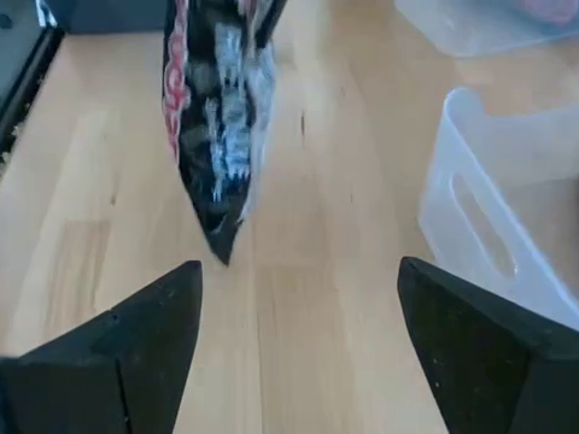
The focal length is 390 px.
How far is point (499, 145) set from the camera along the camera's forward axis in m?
0.26

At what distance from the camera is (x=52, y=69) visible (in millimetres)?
357

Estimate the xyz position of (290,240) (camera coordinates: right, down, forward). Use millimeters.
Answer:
(0, 15, 250)

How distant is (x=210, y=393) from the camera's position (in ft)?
0.64

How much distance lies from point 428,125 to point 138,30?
0.30 metres

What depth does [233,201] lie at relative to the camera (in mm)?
182

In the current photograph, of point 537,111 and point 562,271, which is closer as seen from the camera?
point 562,271

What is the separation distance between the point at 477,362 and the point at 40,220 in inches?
10.72

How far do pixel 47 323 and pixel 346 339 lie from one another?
6.62 inches

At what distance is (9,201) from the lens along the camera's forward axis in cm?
26.2

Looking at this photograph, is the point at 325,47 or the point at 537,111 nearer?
the point at 537,111

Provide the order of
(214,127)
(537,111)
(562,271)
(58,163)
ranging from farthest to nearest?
(537,111)
(58,163)
(562,271)
(214,127)

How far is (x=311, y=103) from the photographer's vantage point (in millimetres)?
330

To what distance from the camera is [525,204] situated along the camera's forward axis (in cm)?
27.2

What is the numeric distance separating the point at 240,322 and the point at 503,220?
138 mm

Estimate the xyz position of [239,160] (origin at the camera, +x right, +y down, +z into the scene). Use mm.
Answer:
(-23, -25, 174)

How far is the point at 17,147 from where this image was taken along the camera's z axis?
0.29 meters
